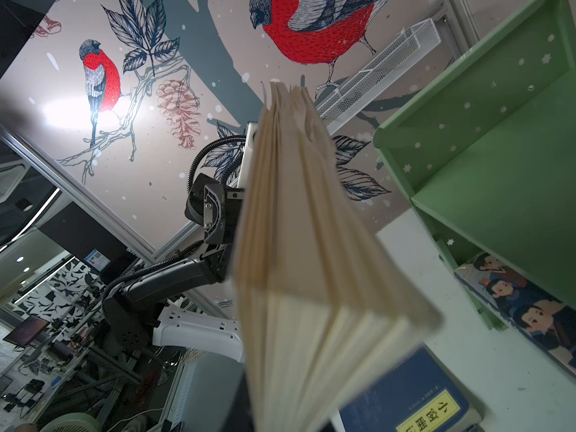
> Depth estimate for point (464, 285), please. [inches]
Roughly 12.6 inches from the viewpoint.
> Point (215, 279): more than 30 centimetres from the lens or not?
Yes.
